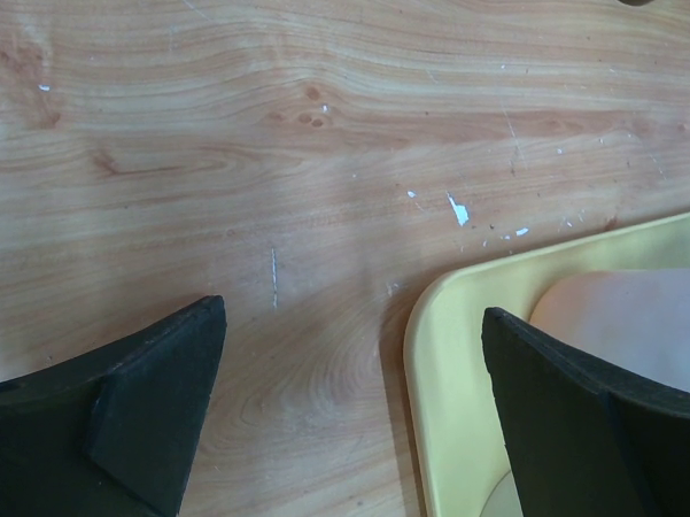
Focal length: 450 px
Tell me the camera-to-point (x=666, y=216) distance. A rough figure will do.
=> 29 centimeters
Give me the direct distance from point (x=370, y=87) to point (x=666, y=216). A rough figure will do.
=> 23 centimeters
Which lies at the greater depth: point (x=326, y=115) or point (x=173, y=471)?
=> Point (x=326, y=115)
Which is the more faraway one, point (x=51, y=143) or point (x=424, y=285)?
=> Point (x=424, y=285)
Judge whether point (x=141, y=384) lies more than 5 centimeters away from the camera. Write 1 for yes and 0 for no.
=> 1
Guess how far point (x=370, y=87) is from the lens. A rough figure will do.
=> 19 centimeters
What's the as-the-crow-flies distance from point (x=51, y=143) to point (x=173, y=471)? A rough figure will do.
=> 10 centimeters
